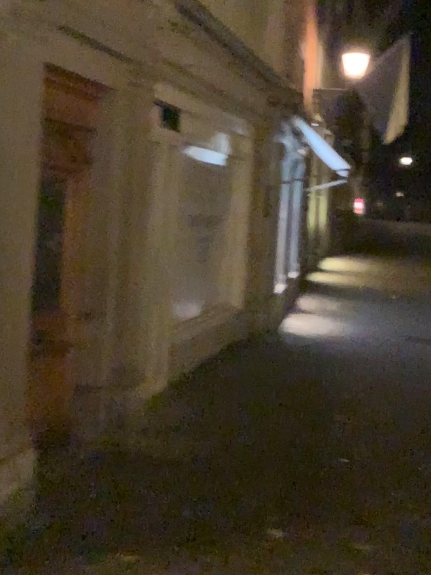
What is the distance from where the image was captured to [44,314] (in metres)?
4.91

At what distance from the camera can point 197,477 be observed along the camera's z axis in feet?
15.9

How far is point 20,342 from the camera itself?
3976 mm

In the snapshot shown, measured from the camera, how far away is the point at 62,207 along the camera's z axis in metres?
4.92

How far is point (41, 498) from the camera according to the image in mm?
4272

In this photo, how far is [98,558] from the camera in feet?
12.0

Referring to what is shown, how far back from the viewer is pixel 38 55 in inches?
152

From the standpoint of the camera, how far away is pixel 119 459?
5014 millimetres

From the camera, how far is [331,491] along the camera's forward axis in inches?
188
